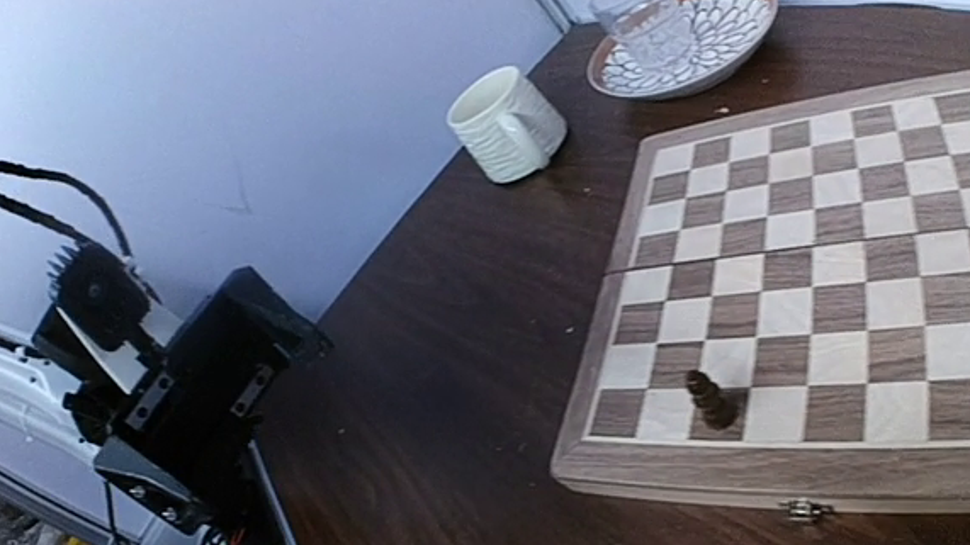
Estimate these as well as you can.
1. The mug @ x=503, y=121: how wide (mm)?
Maybe 93 mm.
2. what is distance of the small cup @ x=639, y=11 to the camera
In mm, please.
It's 458 mm away.
3. Tell me how far into the scene the white scalloped bowl @ x=729, y=11 sits, measured from the camera. In mm, please.
Looks like 495 mm.
4. Depth reading at the mug @ x=503, y=121 (mm)?
The camera is 509 mm from the mug @ x=503, y=121.
